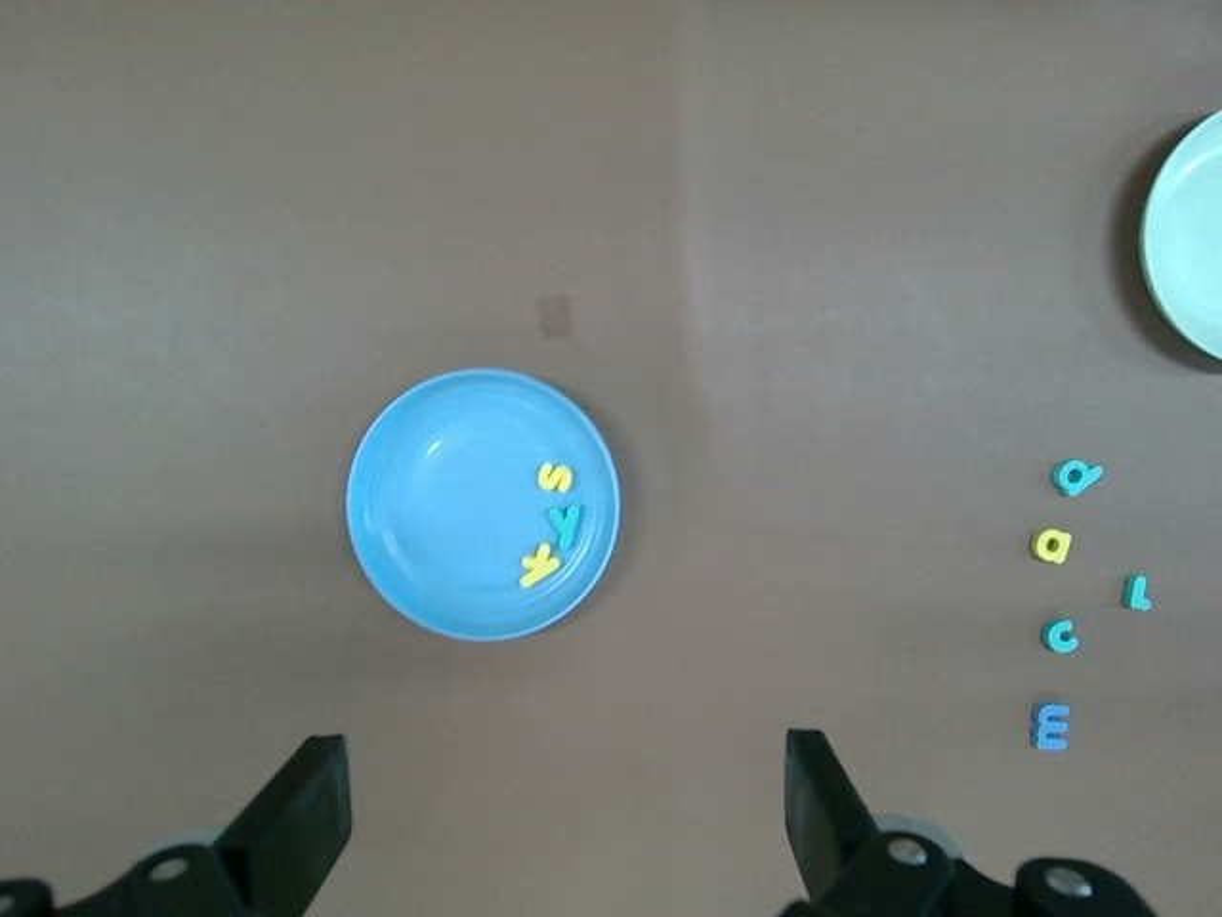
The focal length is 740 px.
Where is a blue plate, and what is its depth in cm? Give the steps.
Pixel: (430, 509)
Endpoints: (346, 505), (619, 505)
Apparent size = 619 - 346 = 273 px
Real size ≈ 19.8 cm
Depth = focal length × real size / apparent size = 740 × 19.8 / 273 = 53.7 cm
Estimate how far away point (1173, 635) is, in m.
0.578
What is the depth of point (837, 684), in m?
0.577
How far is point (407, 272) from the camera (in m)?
0.551
